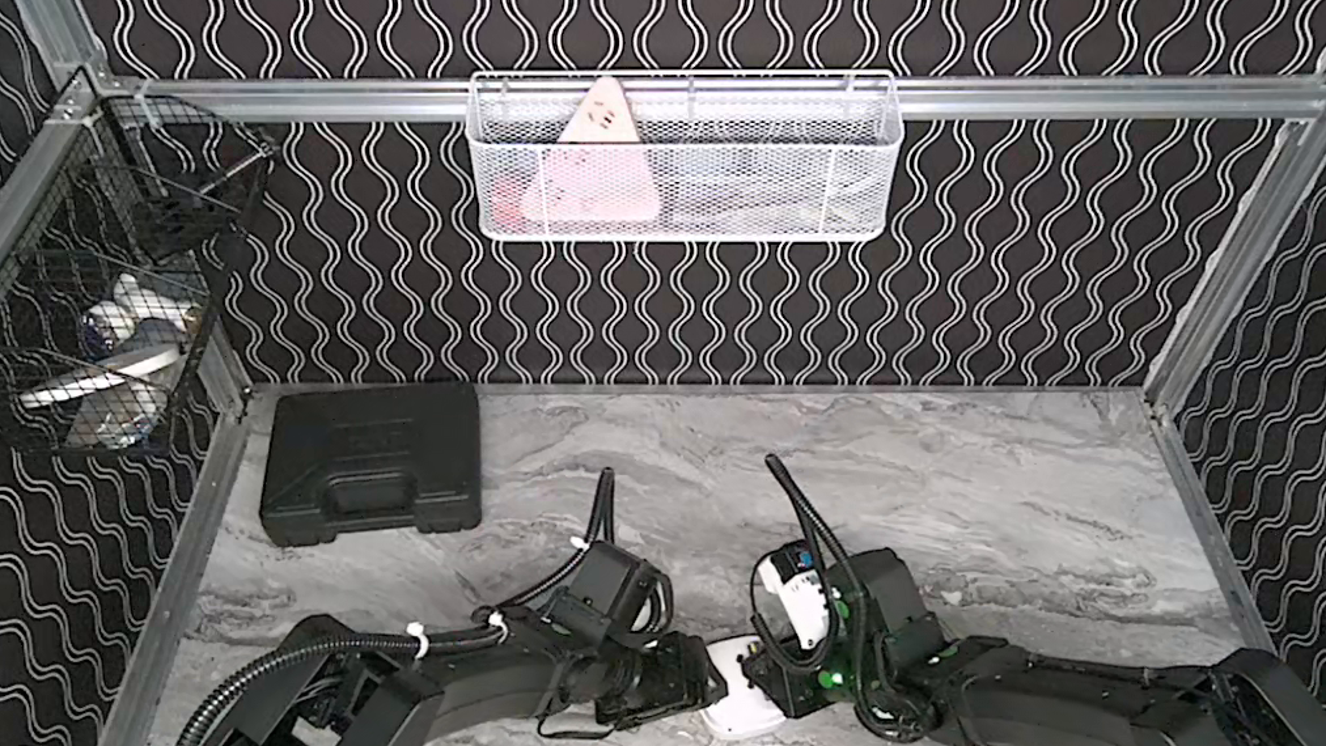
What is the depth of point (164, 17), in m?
0.915
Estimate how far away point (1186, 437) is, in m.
1.258
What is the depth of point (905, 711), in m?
0.714
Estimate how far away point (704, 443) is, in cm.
118.1
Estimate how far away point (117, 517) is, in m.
1.022
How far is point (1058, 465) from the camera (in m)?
1.163
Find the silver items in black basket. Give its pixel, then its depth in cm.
(128, 340), 87.7 cm
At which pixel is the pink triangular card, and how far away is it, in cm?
(597, 172), 88.2 cm
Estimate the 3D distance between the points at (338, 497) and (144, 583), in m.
0.243
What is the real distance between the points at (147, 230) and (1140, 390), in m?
1.167
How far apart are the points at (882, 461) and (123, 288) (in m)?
0.829
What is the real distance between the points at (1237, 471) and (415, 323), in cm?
99.0
